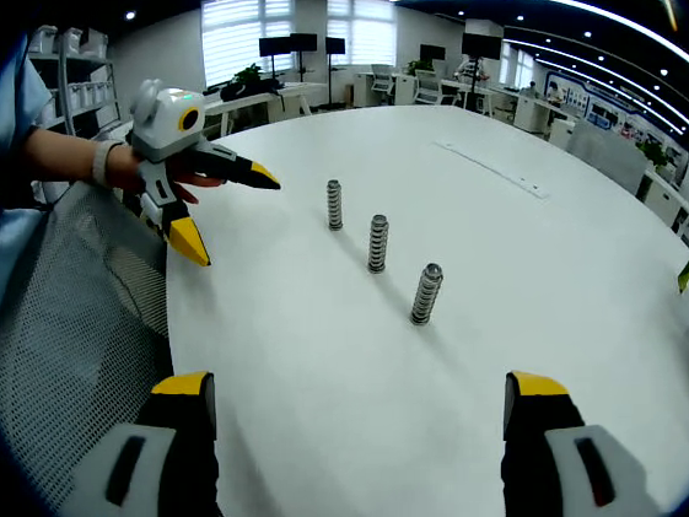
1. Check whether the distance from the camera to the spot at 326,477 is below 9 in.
Yes.
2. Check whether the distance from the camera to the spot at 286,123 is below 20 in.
No.
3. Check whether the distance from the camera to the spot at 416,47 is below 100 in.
No.
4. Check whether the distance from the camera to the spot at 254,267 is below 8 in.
No.
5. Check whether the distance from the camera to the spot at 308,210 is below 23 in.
Yes.
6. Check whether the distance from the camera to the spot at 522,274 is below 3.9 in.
No.
